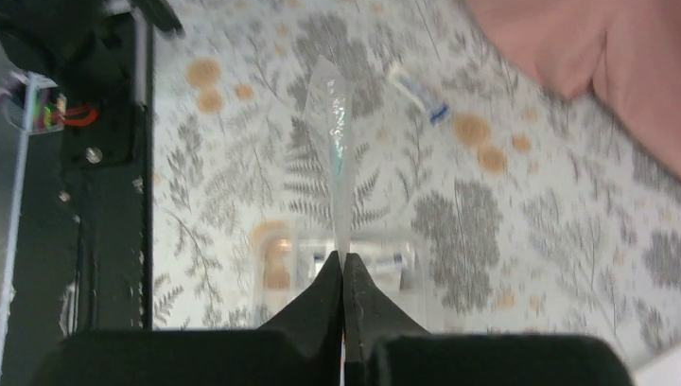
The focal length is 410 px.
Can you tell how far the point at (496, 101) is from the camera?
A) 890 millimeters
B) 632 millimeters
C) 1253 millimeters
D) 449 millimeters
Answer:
D)
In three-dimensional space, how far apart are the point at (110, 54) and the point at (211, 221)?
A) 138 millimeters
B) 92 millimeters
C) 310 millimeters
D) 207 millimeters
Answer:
D)
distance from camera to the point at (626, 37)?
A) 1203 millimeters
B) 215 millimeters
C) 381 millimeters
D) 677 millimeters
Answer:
C)
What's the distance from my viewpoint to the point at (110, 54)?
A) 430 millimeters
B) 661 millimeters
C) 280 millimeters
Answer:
A)
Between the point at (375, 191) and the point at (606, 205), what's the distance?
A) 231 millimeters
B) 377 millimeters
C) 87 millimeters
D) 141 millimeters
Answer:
A)
